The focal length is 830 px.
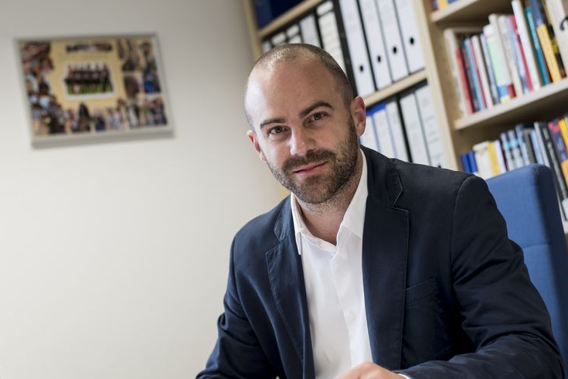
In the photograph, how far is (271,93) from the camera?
4.83 feet

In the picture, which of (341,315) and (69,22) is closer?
(341,315)

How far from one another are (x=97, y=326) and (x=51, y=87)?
0.86m

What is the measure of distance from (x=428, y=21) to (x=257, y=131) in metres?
1.23

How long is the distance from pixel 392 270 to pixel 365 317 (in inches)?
4.7

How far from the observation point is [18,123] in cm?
292

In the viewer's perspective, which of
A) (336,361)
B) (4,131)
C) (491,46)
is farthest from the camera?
(4,131)

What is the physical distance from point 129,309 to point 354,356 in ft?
5.58

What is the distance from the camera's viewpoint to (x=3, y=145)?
9.42 feet

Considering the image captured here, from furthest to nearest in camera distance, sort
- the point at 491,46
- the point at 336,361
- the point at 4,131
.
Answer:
the point at 4,131, the point at 491,46, the point at 336,361

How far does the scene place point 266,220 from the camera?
63.7 inches

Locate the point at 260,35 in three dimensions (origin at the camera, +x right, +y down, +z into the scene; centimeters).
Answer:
(-9, -62, 336)

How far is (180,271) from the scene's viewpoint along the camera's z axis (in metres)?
3.10

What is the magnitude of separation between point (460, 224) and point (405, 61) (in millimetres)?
1511

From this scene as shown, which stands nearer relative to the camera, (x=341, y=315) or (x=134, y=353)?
(x=341, y=315)

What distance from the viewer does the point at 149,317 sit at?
9.86ft

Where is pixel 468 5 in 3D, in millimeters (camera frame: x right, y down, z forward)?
(554, -550, 2474)

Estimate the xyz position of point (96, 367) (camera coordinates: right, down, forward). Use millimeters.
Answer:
(-646, 615, 2881)

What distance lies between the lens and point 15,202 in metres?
2.86

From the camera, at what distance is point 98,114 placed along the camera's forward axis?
120 inches

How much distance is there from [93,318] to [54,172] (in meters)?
0.53

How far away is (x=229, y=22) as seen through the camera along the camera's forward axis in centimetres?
339
